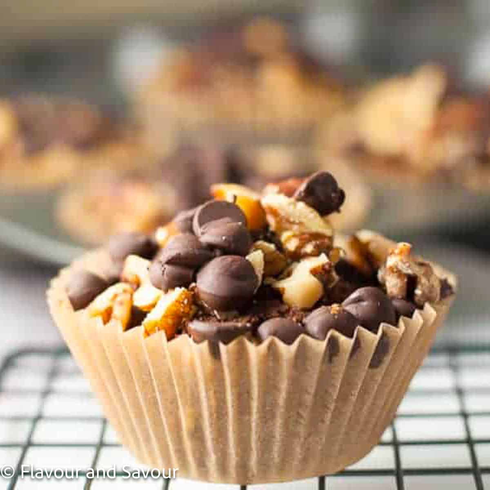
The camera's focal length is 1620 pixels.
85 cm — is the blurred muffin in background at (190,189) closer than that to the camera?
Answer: yes
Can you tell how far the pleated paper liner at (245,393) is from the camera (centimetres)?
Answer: 26
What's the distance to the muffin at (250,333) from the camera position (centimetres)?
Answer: 26
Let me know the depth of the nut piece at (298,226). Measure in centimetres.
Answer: 27
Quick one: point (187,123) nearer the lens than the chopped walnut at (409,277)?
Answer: no
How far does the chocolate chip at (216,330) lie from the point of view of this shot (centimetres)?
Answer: 26
